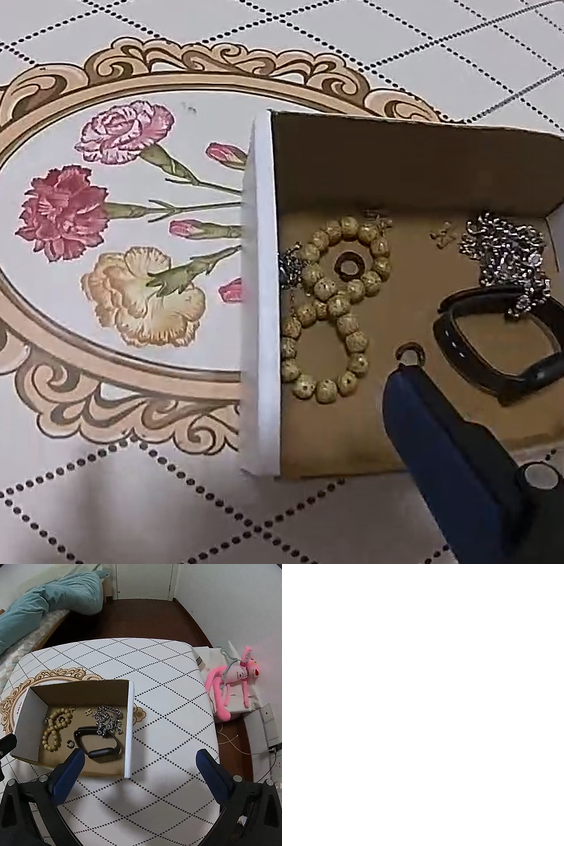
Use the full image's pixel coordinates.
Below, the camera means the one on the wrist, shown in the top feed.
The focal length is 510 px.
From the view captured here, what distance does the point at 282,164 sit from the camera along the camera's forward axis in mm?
197

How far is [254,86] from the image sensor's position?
0.839 ft

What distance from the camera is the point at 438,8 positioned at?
0.305 meters

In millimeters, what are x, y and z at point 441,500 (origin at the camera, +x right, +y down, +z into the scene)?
(34, 44, 91)

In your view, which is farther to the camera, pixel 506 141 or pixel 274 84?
pixel 274 84

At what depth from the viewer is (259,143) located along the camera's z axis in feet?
0.532

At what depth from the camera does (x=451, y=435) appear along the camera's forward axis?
92 mm

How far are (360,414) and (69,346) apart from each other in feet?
0.412

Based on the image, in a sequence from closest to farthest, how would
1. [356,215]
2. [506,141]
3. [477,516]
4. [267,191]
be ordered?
[477,516], [267,191], [506,141], [356,215]

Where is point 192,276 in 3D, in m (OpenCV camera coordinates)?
(-0.039, -0.003, 0.218)

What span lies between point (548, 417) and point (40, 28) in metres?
0.356

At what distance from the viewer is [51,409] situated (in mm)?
189

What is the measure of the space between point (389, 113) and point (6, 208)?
0.207 m

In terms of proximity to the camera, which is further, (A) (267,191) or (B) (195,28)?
(B) (195,28)

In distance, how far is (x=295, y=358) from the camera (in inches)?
8.30

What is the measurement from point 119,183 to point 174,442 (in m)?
0.121

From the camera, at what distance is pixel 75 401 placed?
19.2 centimetres
